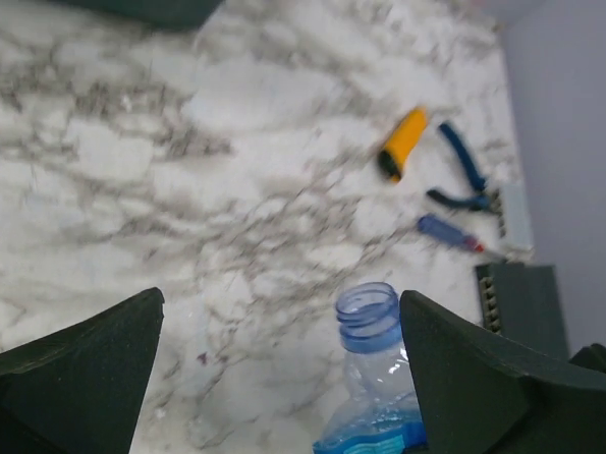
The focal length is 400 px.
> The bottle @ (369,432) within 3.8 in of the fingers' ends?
No
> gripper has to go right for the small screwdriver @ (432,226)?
Yes
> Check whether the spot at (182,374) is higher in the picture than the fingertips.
No
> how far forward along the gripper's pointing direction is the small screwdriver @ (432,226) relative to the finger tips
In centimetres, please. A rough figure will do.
24
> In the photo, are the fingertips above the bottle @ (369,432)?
Yes
